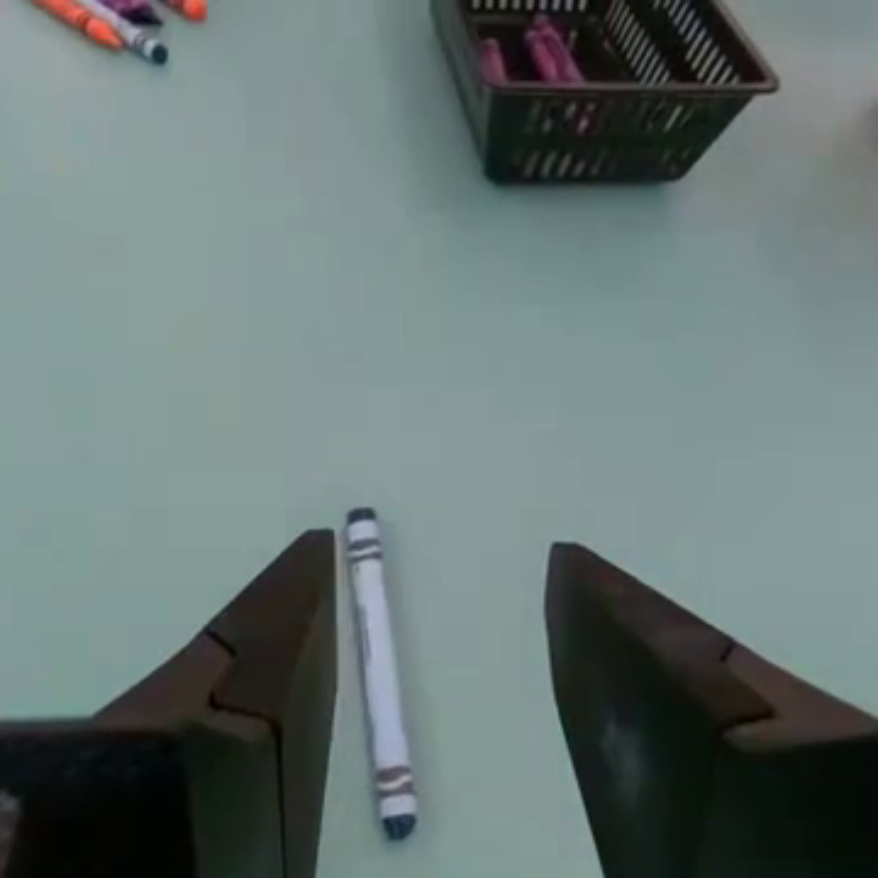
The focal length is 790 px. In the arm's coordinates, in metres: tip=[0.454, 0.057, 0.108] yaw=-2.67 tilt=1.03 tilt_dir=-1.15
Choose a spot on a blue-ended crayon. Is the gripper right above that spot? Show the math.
Blue-ended crayon: pixel (369, 649)
Where the gripper would land: (393, 761)
Error right in the image ≈ -0.006 m
Error up in the image ≈ 0.026 m
Image right, in the arm's axes = (cos(yaw), sin(yaw)) = (cos(-2.67), sin(-2.67)) = (-0.891, -0.454)
Image up, in the arm's axes = (-sin(yaw), cos(yaw)) = (0.454, -0.891)
Move = error right × image right + error up × image up = -0.006 × (-0.891, -0.454) + 0.026 × (0.454, -0.891) = (0.017, -0.020) m
New position = tip + move = (0.454, 0.057) + (0.017, -0.020) = (0.471, 0.037) m
Distance to move = √(0.017² + (-0.020)²) = 0.026 m
Lined up (within 0.02 m)? 0.026 ≥ 0.02, so no
